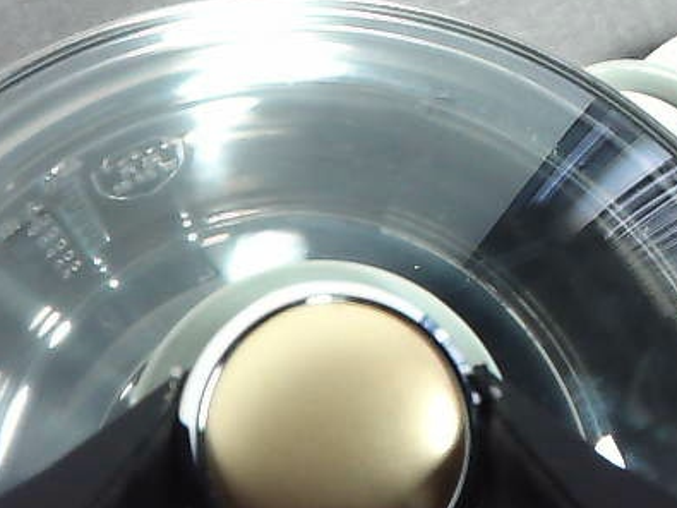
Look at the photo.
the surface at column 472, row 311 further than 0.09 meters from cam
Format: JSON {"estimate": true}
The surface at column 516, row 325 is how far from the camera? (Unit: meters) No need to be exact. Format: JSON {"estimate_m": 0.23}
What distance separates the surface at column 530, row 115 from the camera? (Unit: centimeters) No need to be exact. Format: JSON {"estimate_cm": 21}
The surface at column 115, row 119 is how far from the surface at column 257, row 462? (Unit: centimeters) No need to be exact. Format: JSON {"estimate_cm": 13}
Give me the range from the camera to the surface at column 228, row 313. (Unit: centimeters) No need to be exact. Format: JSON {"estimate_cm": 13}
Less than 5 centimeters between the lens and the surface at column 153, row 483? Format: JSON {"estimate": false}
